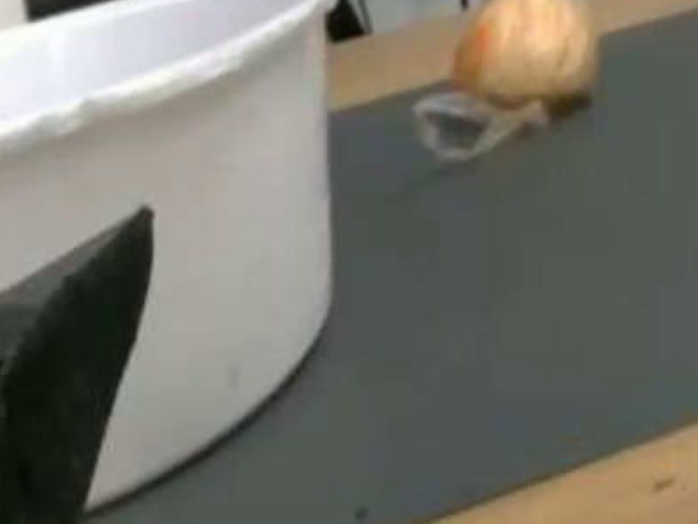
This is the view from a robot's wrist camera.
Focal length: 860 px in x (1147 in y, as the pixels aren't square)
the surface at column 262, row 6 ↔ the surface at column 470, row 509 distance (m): 0.206
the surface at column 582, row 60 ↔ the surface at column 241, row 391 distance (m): 0.277
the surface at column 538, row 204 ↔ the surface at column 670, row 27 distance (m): 0.271
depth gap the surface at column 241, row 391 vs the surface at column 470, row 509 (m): 0.044
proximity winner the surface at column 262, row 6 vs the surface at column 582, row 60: surface at column 262, row 6
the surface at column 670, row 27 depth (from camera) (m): 0.584
